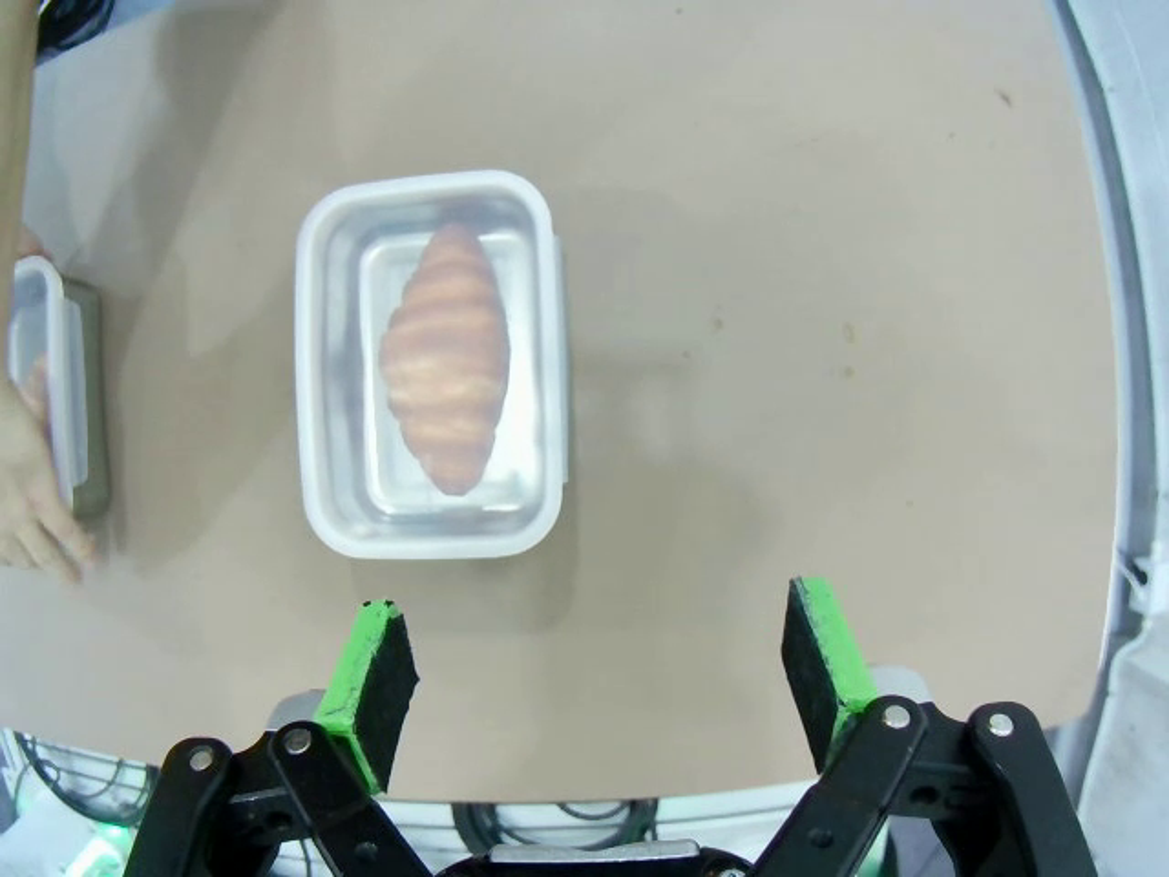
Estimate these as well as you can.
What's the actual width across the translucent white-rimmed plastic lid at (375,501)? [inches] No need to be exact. 6
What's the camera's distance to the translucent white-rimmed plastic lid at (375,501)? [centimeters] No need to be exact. 37
